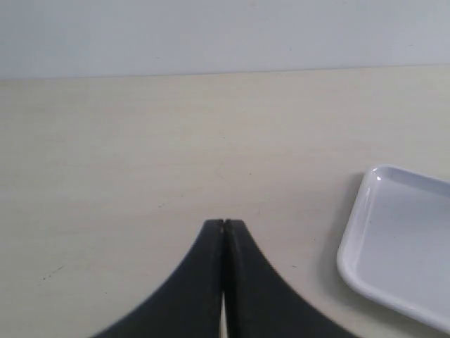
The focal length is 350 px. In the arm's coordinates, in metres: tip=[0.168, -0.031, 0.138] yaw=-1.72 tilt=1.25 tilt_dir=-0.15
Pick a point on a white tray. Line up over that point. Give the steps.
White tray: at (365, 240)
Going straight down, the gripper lands: below the image
Error right in the image ≈ 0.136 m
Error up in the image ≈ 0.137 m
Image right, in the arm's axes = (cos(yaw), sin(yaw)) = (cos(-1.72), sin(-1.72)) = (-0.149, -0.989)
Image up, in the arm's axes = (-sin(yaw), cos(yaw)) = (0.989, -0.149)
Move = error right × image right + error up × image up = 0.136 × (-0.149, -0.989) + 0.137 × (0.989, -0.149) = (0.115, -0.155) m
New position = tip + move = (0.168, -0.031) + (0.115, -0.155) = (0.283, -0.186) m
Distance to move = √(0.115² + (-0.155)²) = 0.193 m
Lined up before the move (within 0.02 m)? 0.193 ≥ 0.02, so no
